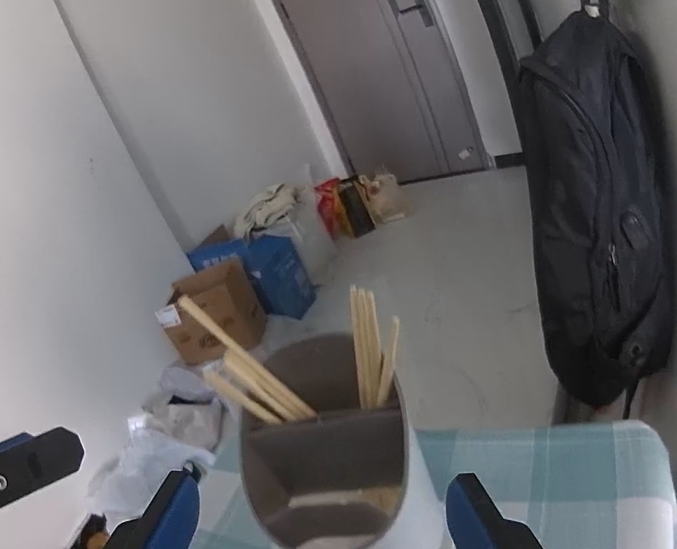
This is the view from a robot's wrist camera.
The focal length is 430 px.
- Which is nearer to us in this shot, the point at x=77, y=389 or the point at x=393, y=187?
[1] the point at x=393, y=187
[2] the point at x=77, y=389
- 2
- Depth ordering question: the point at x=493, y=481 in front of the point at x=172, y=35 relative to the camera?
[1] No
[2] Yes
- 2
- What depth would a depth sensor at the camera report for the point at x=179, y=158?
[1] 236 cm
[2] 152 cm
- 2
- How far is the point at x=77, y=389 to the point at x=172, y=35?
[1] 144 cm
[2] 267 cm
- 1
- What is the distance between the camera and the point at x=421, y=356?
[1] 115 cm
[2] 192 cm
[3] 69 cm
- 1
